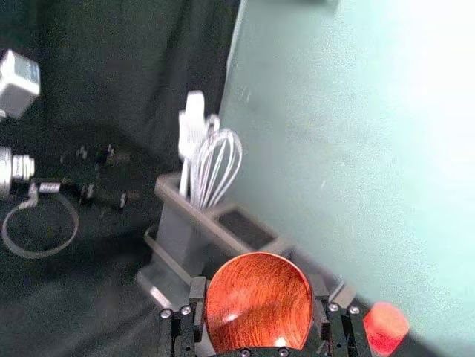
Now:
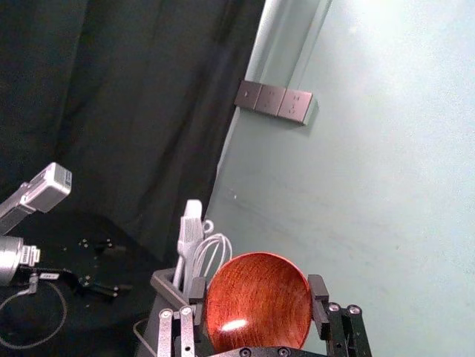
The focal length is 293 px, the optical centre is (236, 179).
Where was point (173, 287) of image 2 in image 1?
[180, 195]
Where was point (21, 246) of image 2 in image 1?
[11, 157]
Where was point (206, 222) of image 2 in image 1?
[211, 119]
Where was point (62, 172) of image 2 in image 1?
[25, 64]
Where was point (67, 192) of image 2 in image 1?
[35, 90]
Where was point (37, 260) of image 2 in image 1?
[32, 171]
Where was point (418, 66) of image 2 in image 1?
out of view
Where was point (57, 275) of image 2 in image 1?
[58, 185]
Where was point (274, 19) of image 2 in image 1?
out of view
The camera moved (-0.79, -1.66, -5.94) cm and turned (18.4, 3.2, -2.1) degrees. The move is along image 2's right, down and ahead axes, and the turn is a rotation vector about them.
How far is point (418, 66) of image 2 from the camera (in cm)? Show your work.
In image 1: out of view, so can't triangulate
Depth ≈ 73.0 cm
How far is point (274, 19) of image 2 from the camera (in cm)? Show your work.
In image 1: out of view, so can't triangulate
Depth ≈ 97.0 cm
